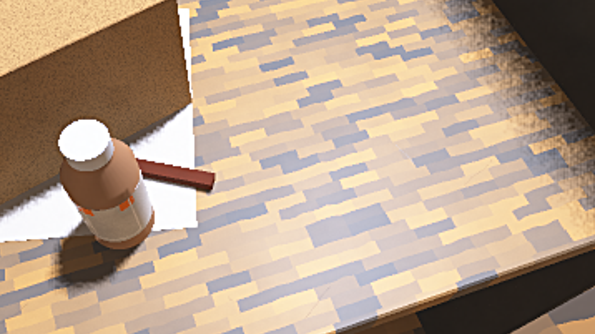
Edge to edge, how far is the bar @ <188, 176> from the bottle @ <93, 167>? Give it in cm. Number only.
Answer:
1.6
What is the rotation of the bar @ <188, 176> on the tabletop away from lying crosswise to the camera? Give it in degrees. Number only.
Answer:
10
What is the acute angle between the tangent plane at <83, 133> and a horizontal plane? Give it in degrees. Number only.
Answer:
0
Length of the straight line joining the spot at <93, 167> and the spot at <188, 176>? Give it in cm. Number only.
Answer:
11.7
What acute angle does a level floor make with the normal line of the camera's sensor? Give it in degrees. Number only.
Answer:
58
